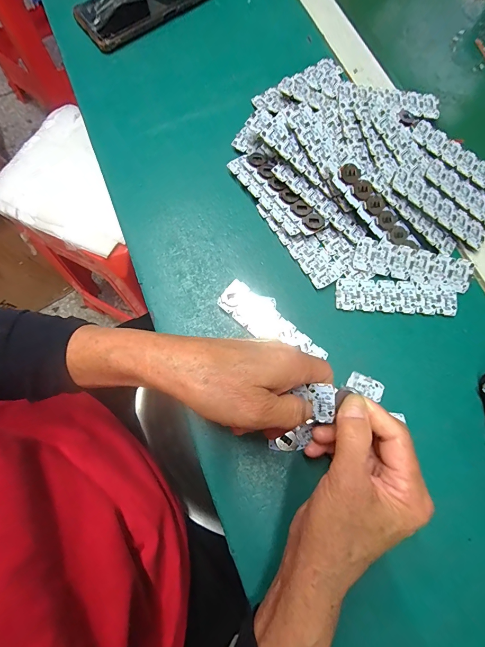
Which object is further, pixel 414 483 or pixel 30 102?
pixel 30 102

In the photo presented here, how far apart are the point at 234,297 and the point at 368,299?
0.122 metres

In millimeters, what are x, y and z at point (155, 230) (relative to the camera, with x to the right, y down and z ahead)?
(-87, -93, 320)

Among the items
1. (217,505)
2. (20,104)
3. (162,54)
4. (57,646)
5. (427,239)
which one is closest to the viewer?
(57,646)

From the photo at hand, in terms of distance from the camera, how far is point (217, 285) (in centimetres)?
30.4

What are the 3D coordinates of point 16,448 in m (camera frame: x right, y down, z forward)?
(-0.166, 0.092, 0.236)

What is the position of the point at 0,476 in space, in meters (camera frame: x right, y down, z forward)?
(-0.154, 0.098, 0.205)

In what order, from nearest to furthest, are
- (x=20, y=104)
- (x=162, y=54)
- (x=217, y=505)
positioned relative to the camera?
(x=217, y=505), (x=162, y=54), (x=20, y=104)

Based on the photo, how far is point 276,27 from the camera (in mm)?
392

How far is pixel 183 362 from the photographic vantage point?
0.190m

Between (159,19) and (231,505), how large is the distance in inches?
21.31

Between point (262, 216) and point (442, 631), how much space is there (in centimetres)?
36.4

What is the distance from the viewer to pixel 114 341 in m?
0.203

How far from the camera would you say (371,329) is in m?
0.290

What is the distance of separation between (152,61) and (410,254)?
0.375 metres

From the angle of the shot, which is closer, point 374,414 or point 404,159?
point 374,414

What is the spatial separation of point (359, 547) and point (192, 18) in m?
0.560

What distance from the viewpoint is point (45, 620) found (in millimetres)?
175

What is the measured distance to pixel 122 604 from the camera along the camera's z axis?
24.1 centimetres

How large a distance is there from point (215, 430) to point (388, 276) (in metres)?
0.207

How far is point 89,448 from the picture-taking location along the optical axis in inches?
12.94

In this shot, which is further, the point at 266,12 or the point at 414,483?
the point at 266,12

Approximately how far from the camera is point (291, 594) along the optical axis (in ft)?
0.612
